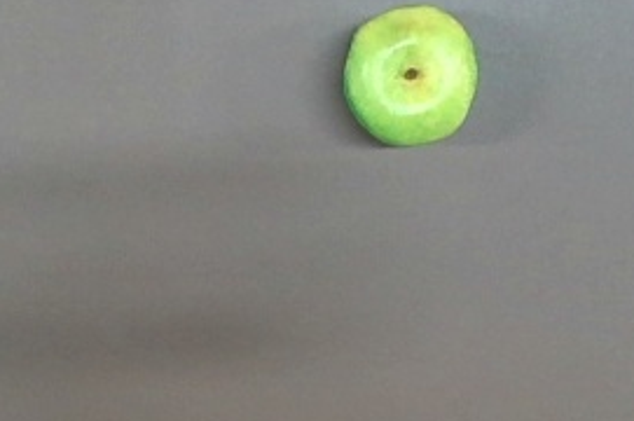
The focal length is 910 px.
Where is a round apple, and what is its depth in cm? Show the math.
Position in the image: (412, 61)
Edge pixels: (410, 8), (410, 143)
Apparent size = 143 - 8 = 135 px
Actual size ~ 7.3 cm
Depth = focal length * actual size / apparent size = 910 * 7.3 / 135 = 49.2 cm
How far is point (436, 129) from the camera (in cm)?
50.0
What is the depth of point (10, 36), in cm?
56.5
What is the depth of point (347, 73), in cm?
50.4
